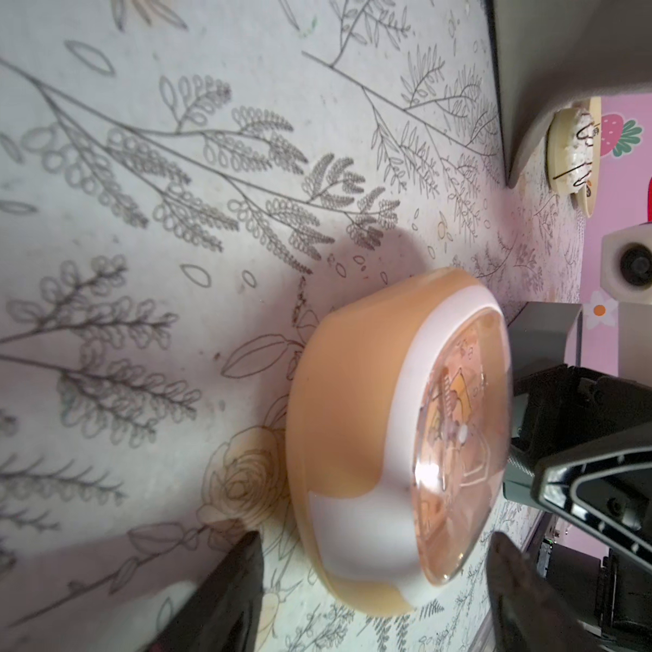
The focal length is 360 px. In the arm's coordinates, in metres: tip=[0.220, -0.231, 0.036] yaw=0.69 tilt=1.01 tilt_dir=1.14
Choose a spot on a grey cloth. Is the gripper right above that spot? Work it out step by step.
Grey cloth: at (574, 48)
Going straight down, the gripper lands at: (378, 545)
Offset right in the image ≈ 0.158 m
Offset up in the image ≈ 0.187 m
Image right, in the arm's axes = (cos(yaw), sin(yaw)) = (cos(0.69), sin(0.69)) = (0.771, 0.637)
Image up, in the arm's axes = (-sin(yaw), cos(yaw)) = (-0.637, 0.771)
Move = offset right × image right + offset up × image up = 0.158 × (0.771, 0.637) + 0.187 × (-0.637, 0.771) = (0.003, 0.245) m
Target = tip + move = (0.220, -0.231) + (0.003, 0.245) = (0.223, 0.014) m
Distance to move = √(0.003² + 0.245²) = 0.245 m
Lined up (within 0.02 m)? 0.245 ≥ 0.02, so no
